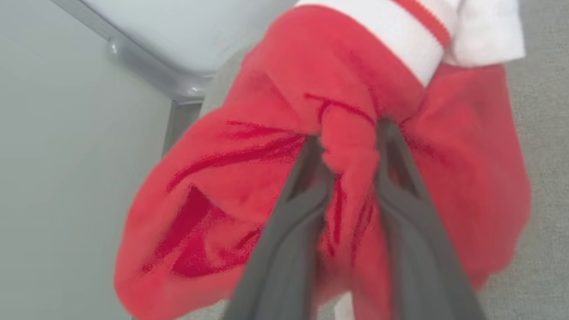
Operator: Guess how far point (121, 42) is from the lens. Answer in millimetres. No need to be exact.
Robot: 725 mm
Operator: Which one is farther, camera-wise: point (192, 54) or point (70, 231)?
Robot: point (192, 54)
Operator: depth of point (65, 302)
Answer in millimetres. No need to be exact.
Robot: 632 mm
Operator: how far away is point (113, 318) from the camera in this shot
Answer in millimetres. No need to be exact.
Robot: 703 mm
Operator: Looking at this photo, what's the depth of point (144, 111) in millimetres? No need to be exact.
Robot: 780 mm
